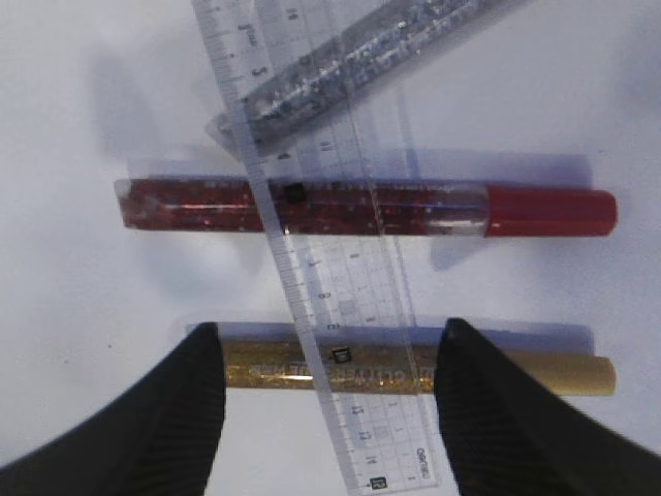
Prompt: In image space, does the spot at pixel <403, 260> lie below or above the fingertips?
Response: above

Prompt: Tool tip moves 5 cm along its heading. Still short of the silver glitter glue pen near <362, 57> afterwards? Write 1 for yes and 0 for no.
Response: 0

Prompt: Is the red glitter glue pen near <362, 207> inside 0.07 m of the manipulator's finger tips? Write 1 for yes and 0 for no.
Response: 1

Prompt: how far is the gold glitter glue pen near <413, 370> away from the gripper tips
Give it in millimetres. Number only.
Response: 45

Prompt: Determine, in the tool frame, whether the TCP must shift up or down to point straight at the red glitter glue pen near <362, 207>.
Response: up

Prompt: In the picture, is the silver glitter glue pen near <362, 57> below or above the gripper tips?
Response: above

